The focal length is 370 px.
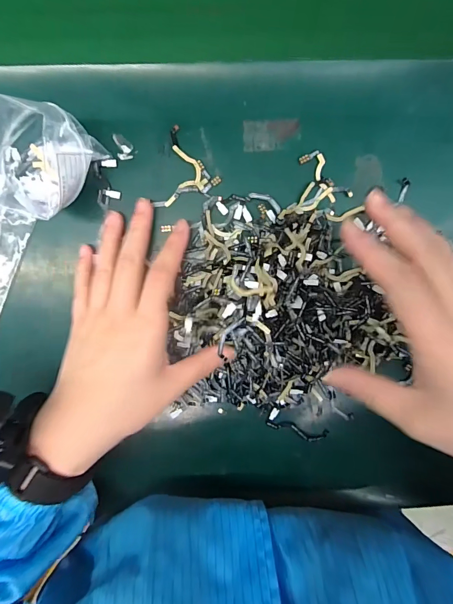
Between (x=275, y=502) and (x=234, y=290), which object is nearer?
(x=234, y=290)

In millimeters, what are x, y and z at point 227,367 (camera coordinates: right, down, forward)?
(1, 52, 295)

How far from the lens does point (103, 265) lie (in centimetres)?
27.4

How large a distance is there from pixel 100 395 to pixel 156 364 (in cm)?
4.1

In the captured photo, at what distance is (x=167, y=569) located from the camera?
21.7 cm

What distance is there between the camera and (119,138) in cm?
28.4

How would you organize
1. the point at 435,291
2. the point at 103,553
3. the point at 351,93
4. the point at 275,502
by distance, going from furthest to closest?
the point at 275,502 > the point at 351,93 > the point at 103,553 > the point at 435,291

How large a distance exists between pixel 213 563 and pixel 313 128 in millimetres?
307

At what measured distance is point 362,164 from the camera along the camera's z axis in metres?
0.288

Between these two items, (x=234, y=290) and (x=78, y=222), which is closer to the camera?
(x=234, y=290)

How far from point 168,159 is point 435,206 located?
21.3cm

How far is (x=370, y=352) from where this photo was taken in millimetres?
297

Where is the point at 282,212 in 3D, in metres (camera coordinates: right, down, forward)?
(0.044, -0.069, 0.287)

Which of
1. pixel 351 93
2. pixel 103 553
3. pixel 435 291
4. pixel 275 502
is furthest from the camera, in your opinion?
pixel 275 502

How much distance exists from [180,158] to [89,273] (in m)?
0.111

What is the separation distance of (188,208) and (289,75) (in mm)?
126

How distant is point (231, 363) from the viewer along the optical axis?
0.959ft

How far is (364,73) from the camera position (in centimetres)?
28.4

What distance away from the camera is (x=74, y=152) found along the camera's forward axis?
0.797 ft

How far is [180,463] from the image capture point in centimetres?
31.5

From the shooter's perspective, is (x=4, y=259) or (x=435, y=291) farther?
(x=4, y=259)

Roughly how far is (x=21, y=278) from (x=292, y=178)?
229mm

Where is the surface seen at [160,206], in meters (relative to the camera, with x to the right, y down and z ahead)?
(-0.052, -0.075, 0.291)
